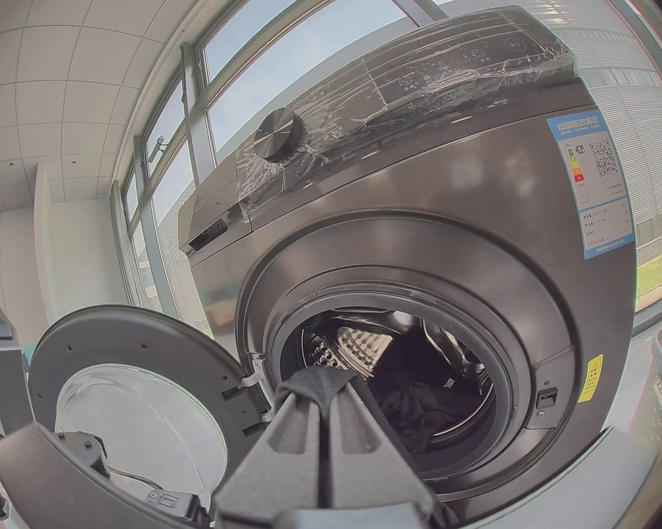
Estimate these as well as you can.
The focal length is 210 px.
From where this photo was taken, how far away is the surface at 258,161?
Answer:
21.7 cm
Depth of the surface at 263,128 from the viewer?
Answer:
19.6 cm
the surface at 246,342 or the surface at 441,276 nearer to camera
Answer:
The surface at 441,276
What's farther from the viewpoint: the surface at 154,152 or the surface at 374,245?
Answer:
The surface at 154,152
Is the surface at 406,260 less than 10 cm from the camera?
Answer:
No
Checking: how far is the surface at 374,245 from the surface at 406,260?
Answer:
3.1 cm
